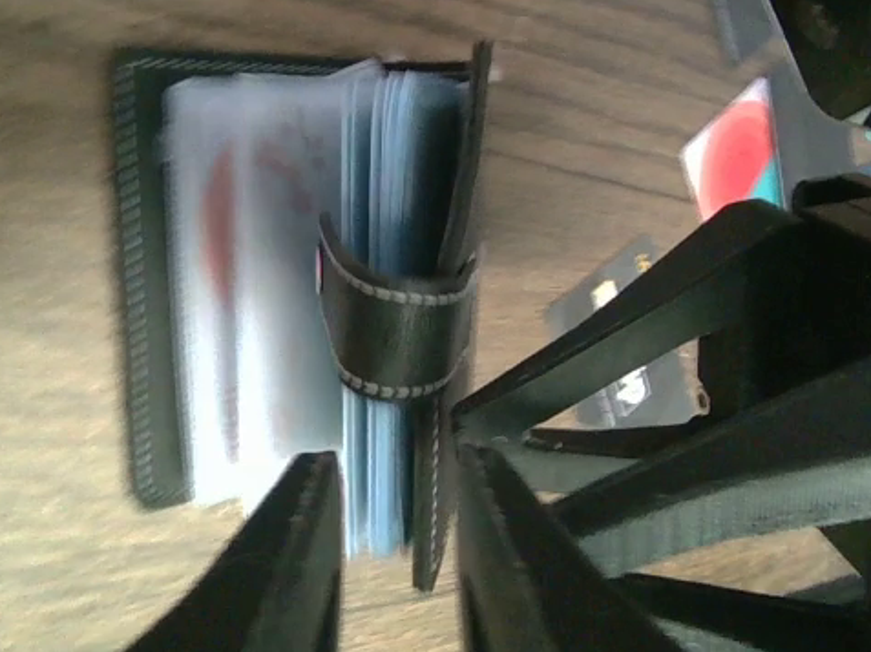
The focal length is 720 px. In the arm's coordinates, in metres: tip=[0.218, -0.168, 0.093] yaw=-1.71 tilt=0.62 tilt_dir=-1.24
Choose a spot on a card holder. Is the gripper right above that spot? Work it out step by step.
Card holder: pixel (398, 329)
Spot straight below the gripper: (201, 328)
Gap right in the image: about 0.014 m
Gap up in the image: about 0.014 m
Image right, in the arm's axes = (cos(yaw), sin(yaw)) = (cos(-1.71), sin(-1.71)) = (-0.139, -0.990)
Image up, in the arm's axes = (-sin(yaw), cos(yaw)) = (0.990, -0.139)
Move = gap right * image right + gap up * image up = 0.014 * (-0.139, -0.990) + 0.014 * (0.990, -0.139) = (0.012, -0.016) m
New position = tip + move = (0.218, -0.168) + (0.012, -0.016) = (0.230, -0.184) m
Length of the move = sqrt(0.012^2 + (-0.016)^2) = 0.02000 m
Lined up (within 0.02 m)? 0.02000 >= 0.02, so no
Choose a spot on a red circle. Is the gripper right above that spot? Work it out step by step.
Red circle: pixel (736, 159)
Spot straight below the gripper: (201, 328)
Gap right in the image: about 0.206 m
Gap up in the image: about 0.029 m
Image right, in the arm's axes = (cos(yaw), sin(yaw)) = (cos(-1.71), sin(-1.71)) = (-0.139, -0.990)
Image up, in the arm's axes = (-sin(yaw), cos(yaw)) = (0.990, -0.139)
Move = gap right * image right + gap up * image up = 0.206 * (-0.139, -0.990) + 0.029 * (0.990, -0.139) = (0.000, -0.208) m
New position = tip + move = (0.218, -0.168) + (0.000, -0.208) = (0.218, -0.376) m
Length of the move = sqrt(0.000^2 + (-0.208)^2) = 0.208 m
Lined up (within 0.02 m)? 0.208 >= 0.02, so no
